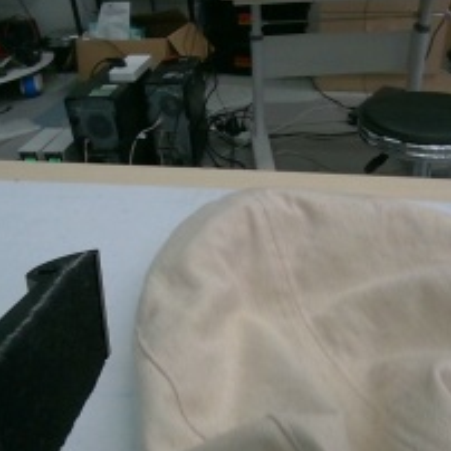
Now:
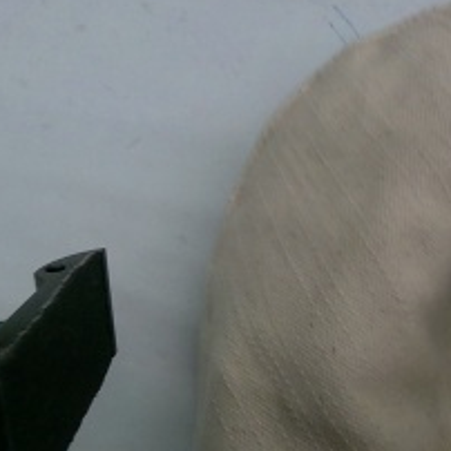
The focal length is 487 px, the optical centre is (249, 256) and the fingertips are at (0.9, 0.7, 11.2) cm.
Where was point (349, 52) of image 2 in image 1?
[206, 205]
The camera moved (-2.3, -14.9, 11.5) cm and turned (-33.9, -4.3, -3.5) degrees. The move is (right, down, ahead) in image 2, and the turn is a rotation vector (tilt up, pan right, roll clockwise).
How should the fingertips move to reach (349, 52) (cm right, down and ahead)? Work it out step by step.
In image 1: (206, 205)
Lens distortion: small
Without the rotation = (206, 205) rotated by (33.9, 4.3, 3.5) degrees = (252, -152)
Shift in y = -152 - 52 = -204 px
Pixels from centre = -152 - 256 = -408 px
Depth = (focal length · move down - pixels from centre · move ahead) / shift = (487 · (-14.9) - (-408) · 11.5) / (-204) = (-7256.3 - (-4692)) / (-204) = -2564.3 / (-204) = 12.6 cm
Right of the camera = (x - centre x) · depth / focal length = (349 - 249) · 12.6 / 487 = 2.6 cm
Down from the camera = (y - centre y) · depth / focal length = (52 - 256) · 12.6 / 487 = -5.3 cm
From the fingertips = (right, down, depth) - fingertips = (2.6, -5.3, 12.6) - (0.9, 0.7, 11.2) = (1.7, -6.0, 1.4) cm
Between the fingers? no
